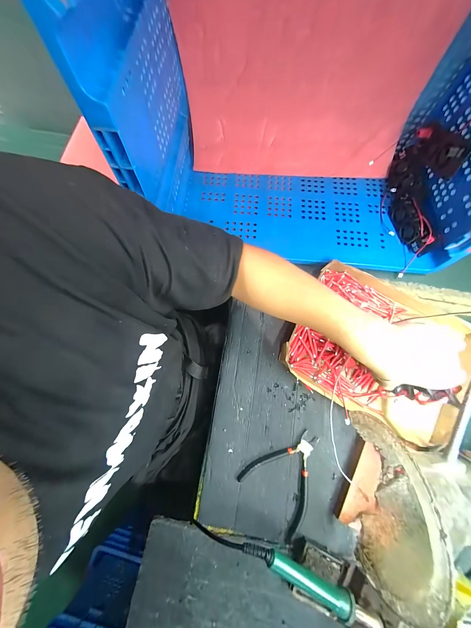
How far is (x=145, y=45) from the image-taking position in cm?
29.7

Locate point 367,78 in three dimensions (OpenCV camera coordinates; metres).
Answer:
(0.240, -0.428, 0.421)

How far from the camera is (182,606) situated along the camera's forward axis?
0.361m

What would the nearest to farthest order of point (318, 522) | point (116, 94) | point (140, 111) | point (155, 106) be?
point (116, 94) < point (140, 111) < point (155, 106) < point (318, 522)

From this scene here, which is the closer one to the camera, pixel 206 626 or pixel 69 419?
pixel 69 419

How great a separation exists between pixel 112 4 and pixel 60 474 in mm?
434

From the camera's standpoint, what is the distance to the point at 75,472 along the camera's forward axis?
182 mm

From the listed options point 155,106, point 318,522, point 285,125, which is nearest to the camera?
point 155,106

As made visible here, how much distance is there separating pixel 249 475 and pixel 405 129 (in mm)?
761

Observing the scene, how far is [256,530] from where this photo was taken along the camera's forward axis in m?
0.387

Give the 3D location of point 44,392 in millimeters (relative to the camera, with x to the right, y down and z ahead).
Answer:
(-121, 50, 147)

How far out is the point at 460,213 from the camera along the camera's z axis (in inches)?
15.77

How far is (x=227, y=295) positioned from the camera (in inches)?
12.33

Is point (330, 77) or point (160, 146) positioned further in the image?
point (330, 77)

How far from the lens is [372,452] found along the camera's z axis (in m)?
0.401

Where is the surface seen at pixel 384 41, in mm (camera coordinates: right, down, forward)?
(242, -443, 376)

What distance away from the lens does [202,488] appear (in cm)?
40.3

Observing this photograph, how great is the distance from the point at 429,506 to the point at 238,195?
1.881 feet

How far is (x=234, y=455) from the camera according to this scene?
0.412 meters

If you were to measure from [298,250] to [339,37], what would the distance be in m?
0.337

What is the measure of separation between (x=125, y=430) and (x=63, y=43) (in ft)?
1.165

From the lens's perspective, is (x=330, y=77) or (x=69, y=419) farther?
(x=330, y=77)

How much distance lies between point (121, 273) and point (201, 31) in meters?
0.485
